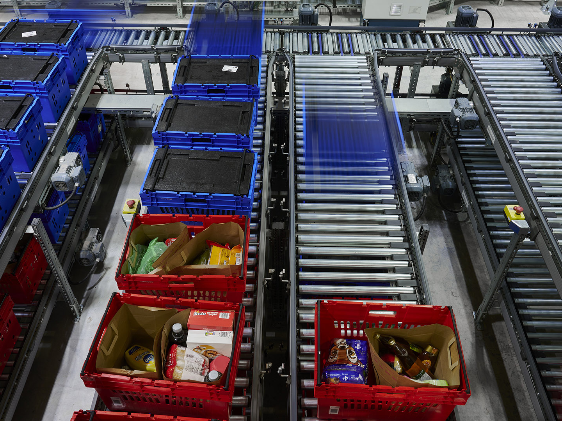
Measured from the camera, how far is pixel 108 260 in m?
5.72

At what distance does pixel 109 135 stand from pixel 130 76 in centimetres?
263

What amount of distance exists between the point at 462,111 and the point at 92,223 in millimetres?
4869

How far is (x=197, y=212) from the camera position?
13.0ft

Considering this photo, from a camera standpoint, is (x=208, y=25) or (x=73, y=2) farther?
(x=73, y=2)

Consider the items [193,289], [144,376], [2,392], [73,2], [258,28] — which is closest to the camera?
[144,376]

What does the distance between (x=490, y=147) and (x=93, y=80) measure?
525 cm

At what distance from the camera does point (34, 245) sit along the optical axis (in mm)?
4690

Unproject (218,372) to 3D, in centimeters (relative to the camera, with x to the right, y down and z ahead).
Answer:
(-40, 104, 296)

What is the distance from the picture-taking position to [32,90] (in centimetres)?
467

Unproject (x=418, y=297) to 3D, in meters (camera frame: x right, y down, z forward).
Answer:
(1.10, 0.70, 3.68)

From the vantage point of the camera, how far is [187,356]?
303 centimetres

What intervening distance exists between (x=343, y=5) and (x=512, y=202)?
675cm

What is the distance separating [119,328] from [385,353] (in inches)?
75.1

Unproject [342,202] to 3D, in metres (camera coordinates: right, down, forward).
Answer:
(0.58, -0.07, 4.40)

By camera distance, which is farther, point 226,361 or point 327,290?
point 327,290

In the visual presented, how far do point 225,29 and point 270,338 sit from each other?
467cm

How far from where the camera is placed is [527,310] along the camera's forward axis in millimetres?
4576

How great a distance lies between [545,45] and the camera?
668cm

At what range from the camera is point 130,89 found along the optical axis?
7.84 metres

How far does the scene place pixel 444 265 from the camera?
578 cm

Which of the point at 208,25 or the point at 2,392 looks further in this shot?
the point at 208,25

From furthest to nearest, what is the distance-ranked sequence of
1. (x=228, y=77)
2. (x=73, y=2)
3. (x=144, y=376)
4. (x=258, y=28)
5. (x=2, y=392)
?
(x=73, y=2)
(x=258, y=28)
(x=228, y=77)
(x=2, y=392)
(x=144, y=376)
